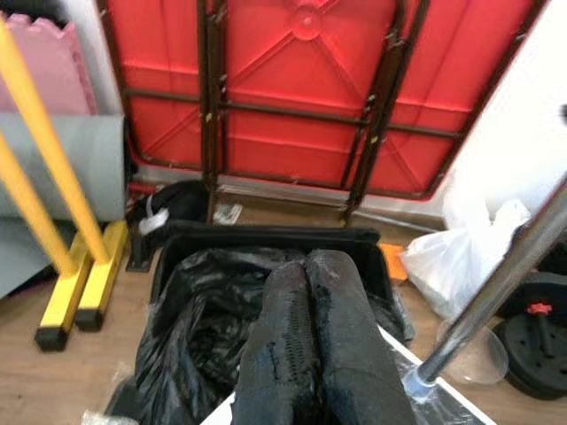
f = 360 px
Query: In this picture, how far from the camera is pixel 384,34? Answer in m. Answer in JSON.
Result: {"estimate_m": 0.711}
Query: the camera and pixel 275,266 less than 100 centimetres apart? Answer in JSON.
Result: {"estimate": true}
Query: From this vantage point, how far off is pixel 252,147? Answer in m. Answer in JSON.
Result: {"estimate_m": 0.929}
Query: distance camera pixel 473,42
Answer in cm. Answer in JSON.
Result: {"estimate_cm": 72.6}
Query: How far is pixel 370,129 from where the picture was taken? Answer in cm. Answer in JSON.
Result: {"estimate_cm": 81.4}
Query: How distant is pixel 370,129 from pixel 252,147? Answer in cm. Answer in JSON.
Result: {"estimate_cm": 30.1}
